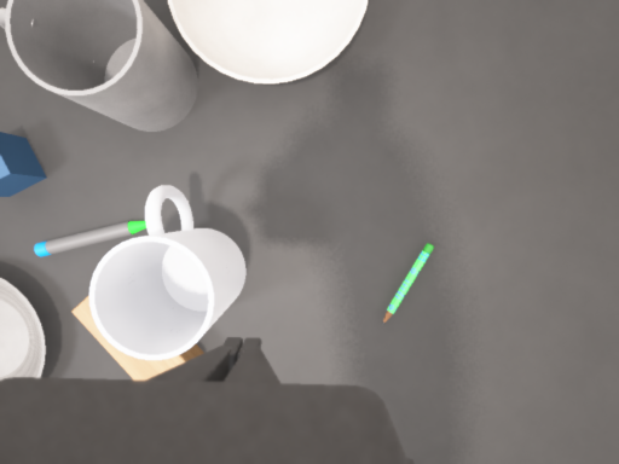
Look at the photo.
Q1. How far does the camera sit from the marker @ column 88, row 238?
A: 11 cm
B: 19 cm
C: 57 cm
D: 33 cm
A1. D

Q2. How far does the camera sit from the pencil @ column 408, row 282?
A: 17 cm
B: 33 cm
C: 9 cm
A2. B

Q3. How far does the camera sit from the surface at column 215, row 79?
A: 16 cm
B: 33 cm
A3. B

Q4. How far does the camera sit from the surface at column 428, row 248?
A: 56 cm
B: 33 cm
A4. B

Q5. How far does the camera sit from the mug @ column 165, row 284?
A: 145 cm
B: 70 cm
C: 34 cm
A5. C

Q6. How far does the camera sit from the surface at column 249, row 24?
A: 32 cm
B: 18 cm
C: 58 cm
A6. A

